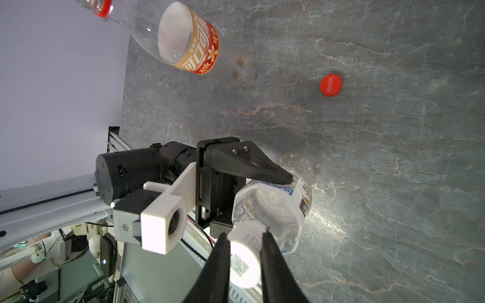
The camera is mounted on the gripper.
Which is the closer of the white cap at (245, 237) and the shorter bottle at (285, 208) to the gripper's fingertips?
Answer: The white cap.
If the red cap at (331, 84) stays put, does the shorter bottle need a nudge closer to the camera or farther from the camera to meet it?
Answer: Farther.
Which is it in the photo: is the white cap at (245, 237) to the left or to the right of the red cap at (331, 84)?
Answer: Left.
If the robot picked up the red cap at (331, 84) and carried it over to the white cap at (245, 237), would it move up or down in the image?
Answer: Down.
